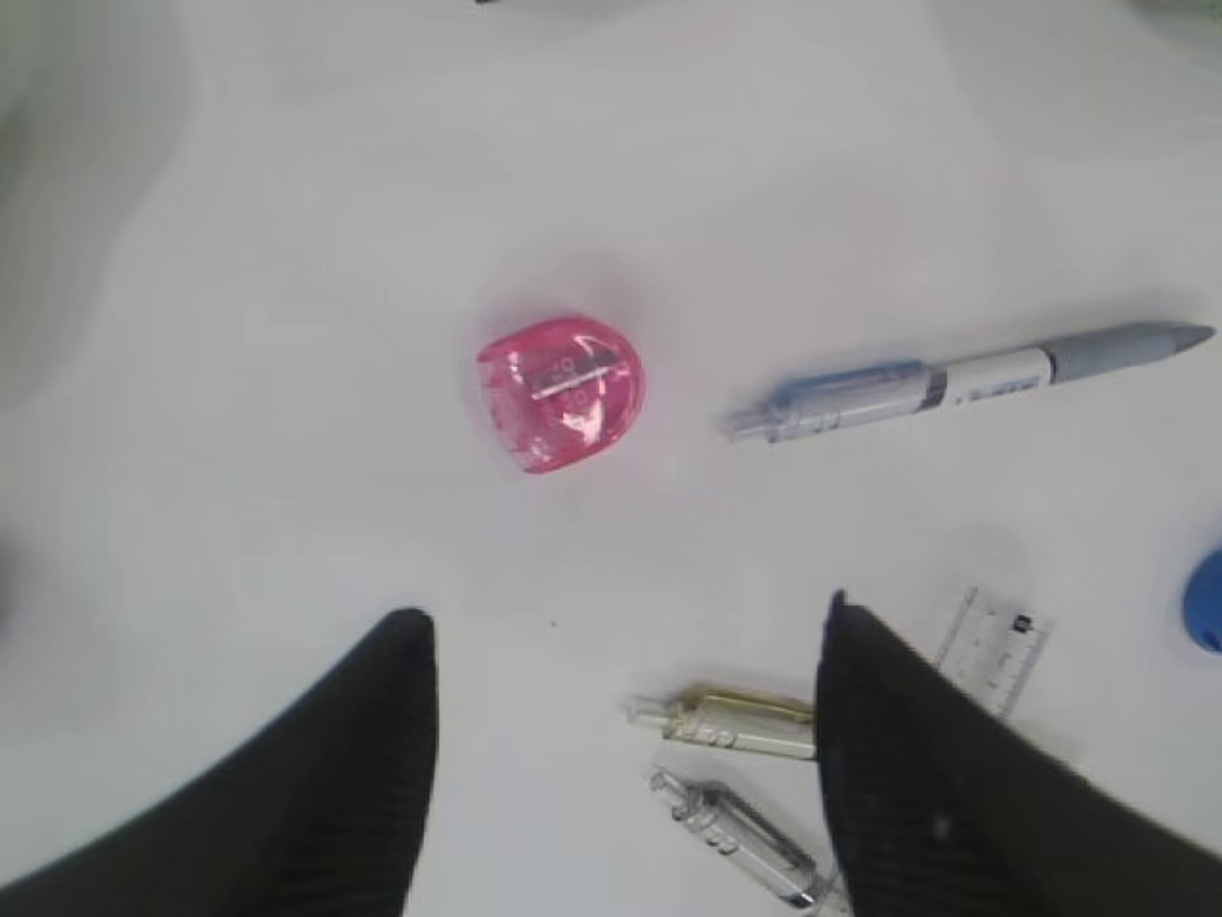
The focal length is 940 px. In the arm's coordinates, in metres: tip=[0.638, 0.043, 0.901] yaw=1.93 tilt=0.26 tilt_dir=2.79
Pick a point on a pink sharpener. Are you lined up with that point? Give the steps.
Pink sharpener: pixel (562, 383)
Spot straight below the gripper: (543, 468)
Offset right in the image ≈ 0.005 m
Offset up in the image ≈ 0.022 m
Image right, in the arm's axes = (cos(yaw), sin(yaw)) = (cos(1.93), sin(1.93)) = (-0.352, 0.936)
Image up, in the arm's axes = (-sin(yaw), cos(yaw)) = (-0.936, -0.352)
Move = offset right · image right + offset up · image up = 0.005 · (-0.352, 0.936) + 0.022 · (-0.936, -0.352) = (-0.022, -0.003) m
Target = tip + move = (0.638, 0.043) + (-0.022, -0.003) = (0.616, 0.040) m
Length of the move = √((-0.022)² + (-0.003)²) = 0.022 m
Lined up (within 0.02 m)? 0.022 ≥ 0.02, so no
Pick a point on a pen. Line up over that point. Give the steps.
Pen: pixel (888, 390)
Spot straight below the gripper: (543, 468)
Offset right in the image ≈ 0.096 m
Offset up in the image ≈ 0.017 m
Image right, in the arm's axes = (cos(yaw), sin(yaw)) = (cos(1.93), sin(1.93)) = (-0.352, 0.936)
Image up, in the arm's axes = (-sin(yaw), cos(yaw)) = (-0.936, -0.352)
Move = offset right · image right + offset up · image up = 0.096 · (-0.352, 0.936) + 0.017 · (-0.936, -0.352) = (-0.050, 0.084) m
Target = tip + move = (0.638, 0.043) + (-0.050, 0.084) = (0.588, 0.127) m
Length of the move = √((-0.050)² + 0.084²) = 0.098 m
Lined up before the move (within 0.02 m)? 0.098 ≥ 0.02, so no
